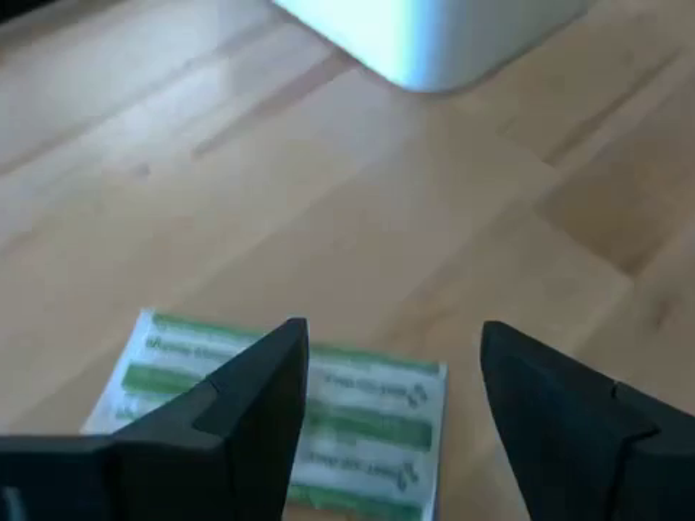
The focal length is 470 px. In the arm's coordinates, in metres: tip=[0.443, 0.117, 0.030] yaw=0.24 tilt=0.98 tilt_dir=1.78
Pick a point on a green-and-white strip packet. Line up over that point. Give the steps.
Green-and-white strip packet: at (367, 456)
Going straight down, the gripper lands at: (395, 378)
Offset right in the picture ≈ -0.008 m
Offset up in the picture ≈ -0.019 m
Picture right, in the arm's axes = (cos(yaw), sin(yaw)) = (cos(0.24), sin(0.24)) = (0.971, 0.238)
Picture up, in the arm's axes = (-sin(yaw), cos(yaw)) = (-0.238, 0.971)
Move = offset right × picture right + offset up × picture up = -0.008 × (0.971, 0.238) + (-0.019) × (-0.238, 0.971) = (-0.003, -0.020) m
New position = tip + move = (0.443, 0.117) + (-0.003, -0.020) = (0.440, 0.097) m
Length of the move = √((-0.003)² + (-0.020)²) = 0.02022 m
Lined up before the move (within 0.02 m)? 0.02022 ≥ 0.02, so no
